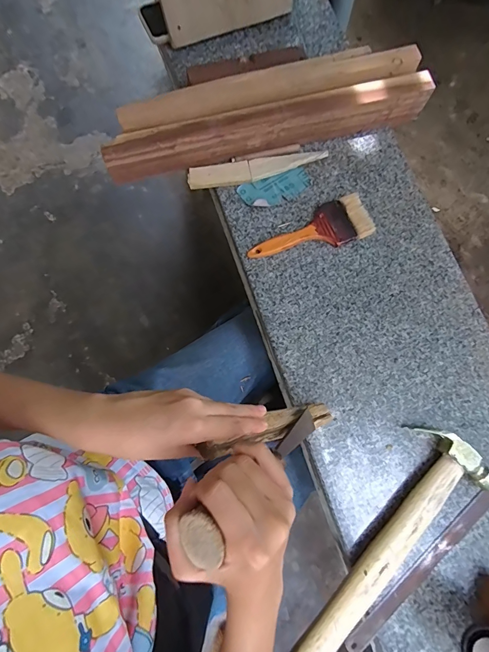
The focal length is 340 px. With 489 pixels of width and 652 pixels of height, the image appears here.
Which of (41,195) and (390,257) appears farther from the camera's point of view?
(41,195)

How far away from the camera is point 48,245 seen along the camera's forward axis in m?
1.147

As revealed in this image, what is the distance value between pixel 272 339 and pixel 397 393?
0.600ft

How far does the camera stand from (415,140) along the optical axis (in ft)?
5.667

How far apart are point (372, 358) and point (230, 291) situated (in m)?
0.670

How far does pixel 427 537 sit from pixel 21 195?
1.409 meters

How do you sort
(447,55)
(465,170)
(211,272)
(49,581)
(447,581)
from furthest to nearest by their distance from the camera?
(447,55) > (465,170) > (211,272) > (447,581) > (49,581)

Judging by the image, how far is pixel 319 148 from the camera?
1.811ft

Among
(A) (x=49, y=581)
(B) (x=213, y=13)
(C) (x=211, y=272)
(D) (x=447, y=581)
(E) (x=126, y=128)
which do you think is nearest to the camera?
(A) (x=49, y=581)

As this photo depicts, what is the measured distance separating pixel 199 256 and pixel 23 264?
0.547 m

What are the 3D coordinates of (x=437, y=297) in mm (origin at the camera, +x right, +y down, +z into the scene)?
(277, -41, 497)

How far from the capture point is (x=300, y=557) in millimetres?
937

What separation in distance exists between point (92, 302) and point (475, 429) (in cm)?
104.3

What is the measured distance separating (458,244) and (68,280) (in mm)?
1655

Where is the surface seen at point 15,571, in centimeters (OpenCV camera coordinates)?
(-14.4, 15.4, 21.2)

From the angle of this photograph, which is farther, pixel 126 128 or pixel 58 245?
pixel 58 245

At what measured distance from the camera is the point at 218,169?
0.529 metres

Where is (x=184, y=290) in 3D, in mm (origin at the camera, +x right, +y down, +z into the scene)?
(-192, -113, 1101)

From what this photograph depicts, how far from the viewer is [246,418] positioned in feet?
1.071

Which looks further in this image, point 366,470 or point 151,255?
point 151,255

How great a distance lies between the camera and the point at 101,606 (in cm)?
25.1

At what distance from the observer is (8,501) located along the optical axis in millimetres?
229

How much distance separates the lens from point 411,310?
0.491 metres
